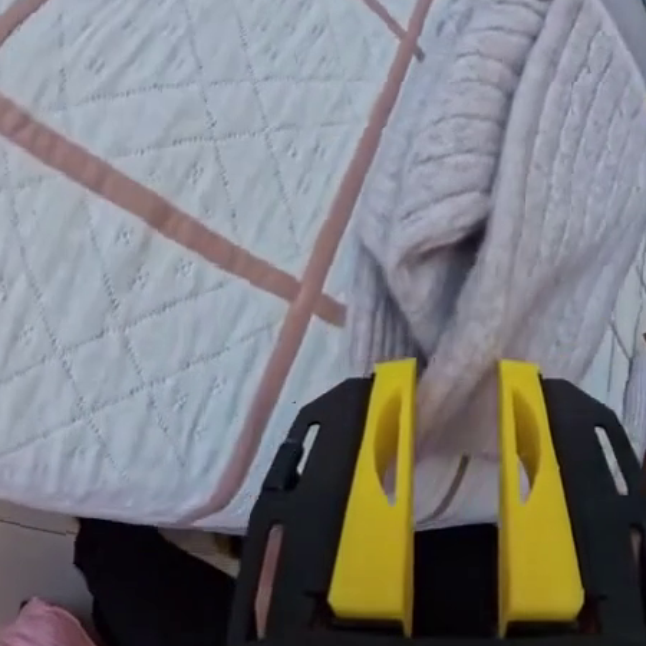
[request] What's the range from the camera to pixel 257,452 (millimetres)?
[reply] 174 mm
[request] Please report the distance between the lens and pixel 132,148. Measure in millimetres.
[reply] 136 mm
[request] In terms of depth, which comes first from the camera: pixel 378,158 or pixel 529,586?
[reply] pixel 529,586
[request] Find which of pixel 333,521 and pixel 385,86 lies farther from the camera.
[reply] pixel 385,86
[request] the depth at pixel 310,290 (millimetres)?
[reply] 181 mm
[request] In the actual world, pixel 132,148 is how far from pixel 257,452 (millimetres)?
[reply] 131 mm
